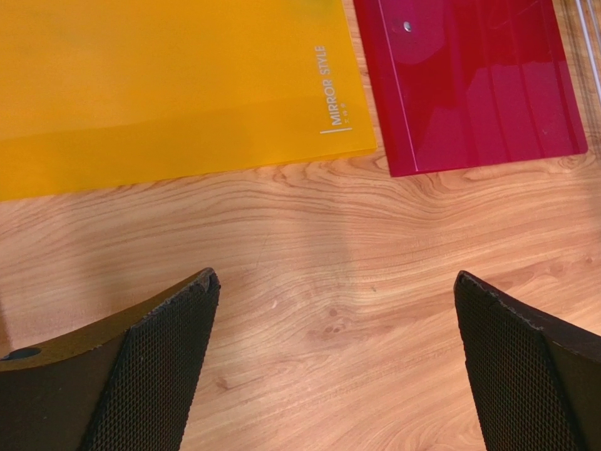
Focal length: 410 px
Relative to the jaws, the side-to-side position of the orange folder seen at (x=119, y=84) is 117 mm left.
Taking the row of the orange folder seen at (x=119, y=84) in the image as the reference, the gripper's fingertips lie below it.
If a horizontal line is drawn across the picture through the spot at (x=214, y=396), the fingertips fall above it.
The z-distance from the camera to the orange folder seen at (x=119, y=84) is 217 mm.
